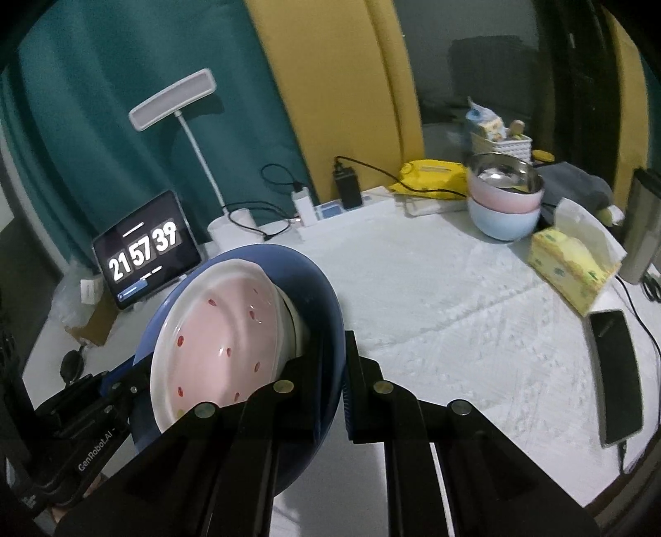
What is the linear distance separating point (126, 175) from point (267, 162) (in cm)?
32.3

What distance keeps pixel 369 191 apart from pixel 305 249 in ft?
0.579

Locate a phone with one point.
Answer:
[620,371]

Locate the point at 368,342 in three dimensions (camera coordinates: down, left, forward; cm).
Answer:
(8.1, -4.6, 27.4)

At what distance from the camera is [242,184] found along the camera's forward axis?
0.461 m

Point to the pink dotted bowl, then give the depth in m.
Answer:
[223,330], 0.177 m

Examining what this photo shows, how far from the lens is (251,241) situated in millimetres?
475

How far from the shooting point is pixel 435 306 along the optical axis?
0.280m

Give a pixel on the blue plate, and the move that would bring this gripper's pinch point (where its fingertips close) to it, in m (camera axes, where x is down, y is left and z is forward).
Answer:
(326, 297), offset (-0.024, 0.001, -0.010)

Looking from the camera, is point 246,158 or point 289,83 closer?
point 289,83

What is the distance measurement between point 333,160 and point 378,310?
289 millimetres

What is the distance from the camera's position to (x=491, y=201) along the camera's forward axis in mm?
266

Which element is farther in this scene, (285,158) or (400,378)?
(285,158)

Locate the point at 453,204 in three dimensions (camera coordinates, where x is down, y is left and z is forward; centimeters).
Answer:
(-11.3, -21.8, 39.1)

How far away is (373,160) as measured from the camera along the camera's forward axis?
1.454 feet

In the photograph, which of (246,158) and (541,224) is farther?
(246,158)

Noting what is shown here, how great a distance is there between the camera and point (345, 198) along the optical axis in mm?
437

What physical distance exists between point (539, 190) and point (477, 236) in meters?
0.127

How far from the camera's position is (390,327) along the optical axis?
279mm

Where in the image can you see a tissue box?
(574, 264)

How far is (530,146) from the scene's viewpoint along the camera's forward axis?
314mm

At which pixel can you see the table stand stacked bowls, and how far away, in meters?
[503, 203], 0.253 meters
